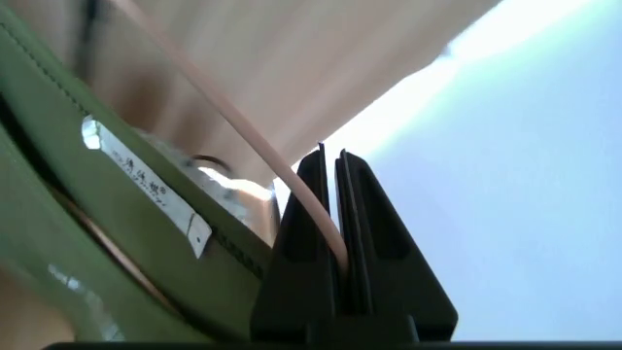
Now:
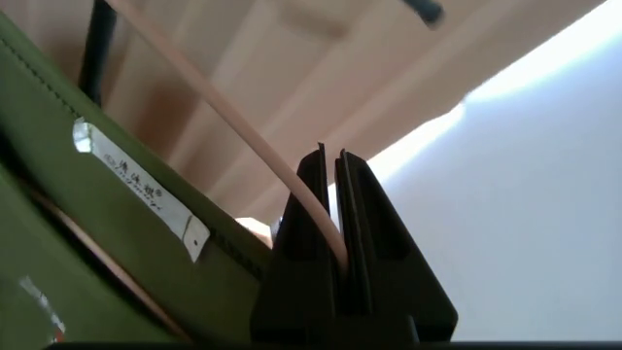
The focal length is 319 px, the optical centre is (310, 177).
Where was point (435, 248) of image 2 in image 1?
[420, 187]
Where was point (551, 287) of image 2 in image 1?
[524, 212]
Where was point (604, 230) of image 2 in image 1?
[573, 154]
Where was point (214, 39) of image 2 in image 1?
out of view
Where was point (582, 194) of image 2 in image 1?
[554, 123]
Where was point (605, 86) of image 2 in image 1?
[579, 18]
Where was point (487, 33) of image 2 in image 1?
out of view
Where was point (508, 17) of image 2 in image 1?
out of view
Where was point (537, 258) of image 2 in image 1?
[512, 186]
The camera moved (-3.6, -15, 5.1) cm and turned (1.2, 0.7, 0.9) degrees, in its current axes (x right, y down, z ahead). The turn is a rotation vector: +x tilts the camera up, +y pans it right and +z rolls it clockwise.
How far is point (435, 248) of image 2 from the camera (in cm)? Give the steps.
Same point in image 1: (420, 187)
Lens distortion: small
Without the rotation = (420, 187) rotated by (-1.2, -0.7, -0.9) degrees = (416, 192)
Shift in y = 192 - 248 = -56 px
Pixels from centre = 192 - 177 = 15 px
Depth = (focal length · move down - pixels from centre · move ahead) / shift = (319 · (-15) - 15 · 5.1) / (-56) = (-4785 - 76.5) / (-56) = -4861.5 / (-56) = 86.8 cm
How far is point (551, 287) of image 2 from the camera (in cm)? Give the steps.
Same point in image 1: (524, 212)
Lens distortion: small
Without the rotation = (524, 212) rotated by (-1.2, -0.7, -0.9) degrees = (519, 215)
Shift in y = 215 - 287 = -72 px
Pixels from centre = 215 - 177 = 38 px
Depth = (focal length · move down - pixels from centre · move ahead) / shift = (319 · (-15) - 38 · 5.1) / (-72) = (-4785 - 193.8) / (-72) = -4978.8 / (-72) = 69.2 cm
